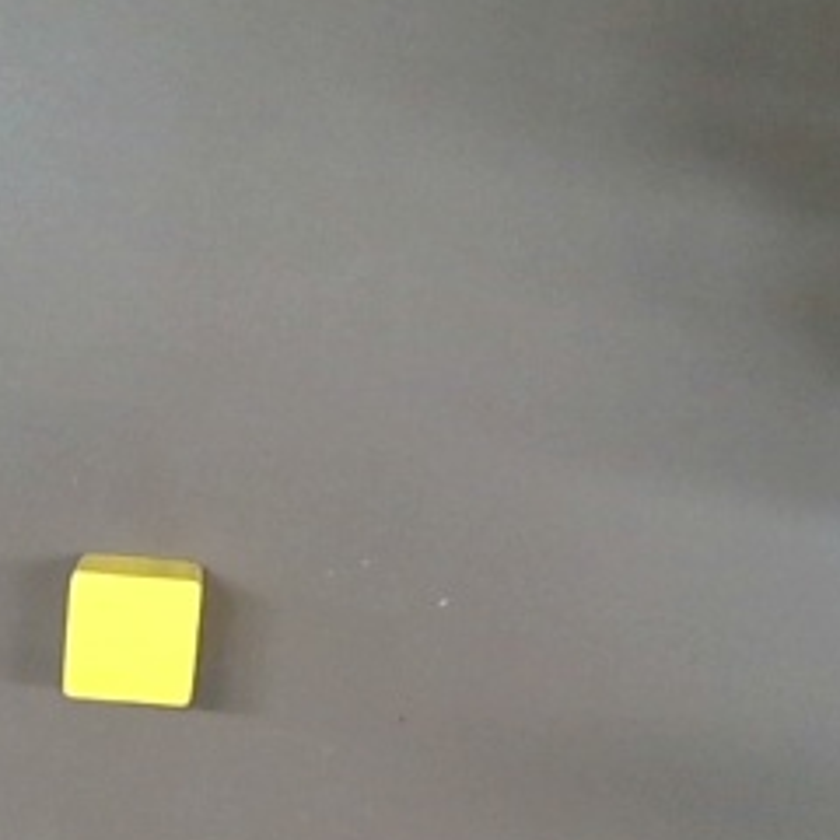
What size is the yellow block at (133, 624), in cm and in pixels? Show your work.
Actual size ≈ 5.7 cm
Endpoints: (127, 703), (139, 556)
Size in the image = √((139 − 127)² + (703 − 556)²) = 147 px
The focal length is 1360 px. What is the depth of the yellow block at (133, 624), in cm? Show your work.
Depth = focal length × actual size / size in the image = 1360 × 5.7 / 147 = 52.7 cm
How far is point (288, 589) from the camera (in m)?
0.56
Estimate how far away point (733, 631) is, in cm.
56.9
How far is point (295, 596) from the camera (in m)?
0.57
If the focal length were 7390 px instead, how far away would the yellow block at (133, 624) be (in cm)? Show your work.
Depth = focal length × actual size / size in the image = 7390 × 5.7 / 147 = 286.6 cm
